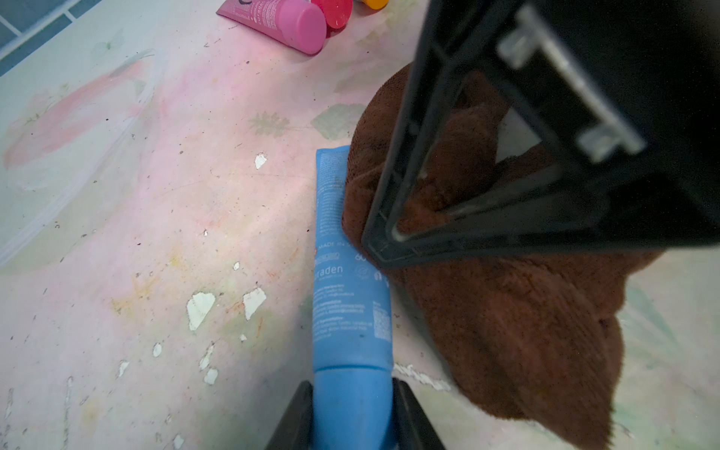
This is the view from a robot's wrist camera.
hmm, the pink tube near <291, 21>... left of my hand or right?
left
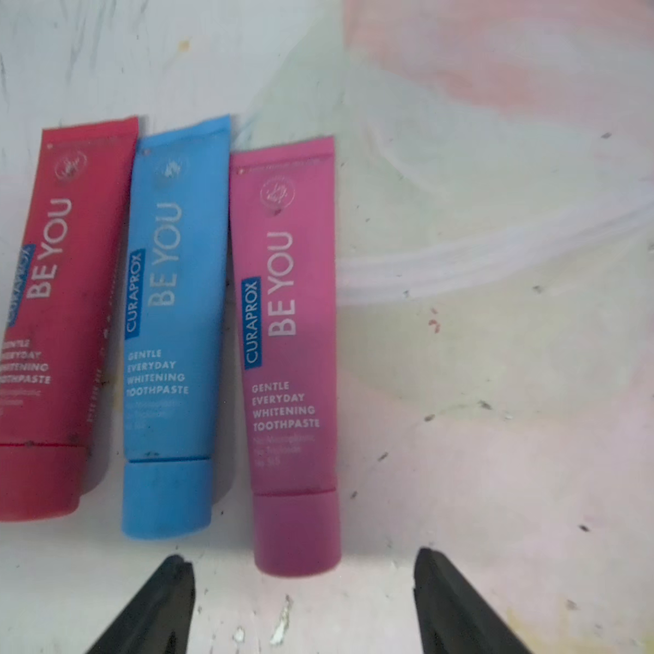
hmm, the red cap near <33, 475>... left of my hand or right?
left
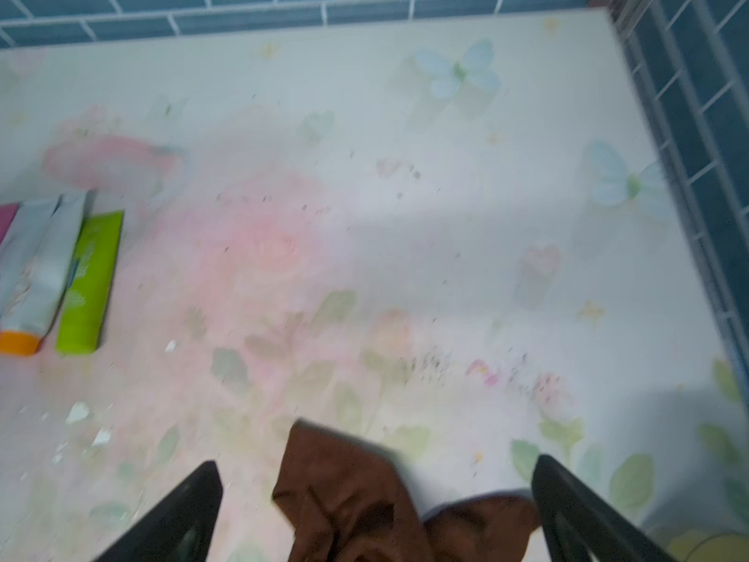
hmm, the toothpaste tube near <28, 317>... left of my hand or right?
left
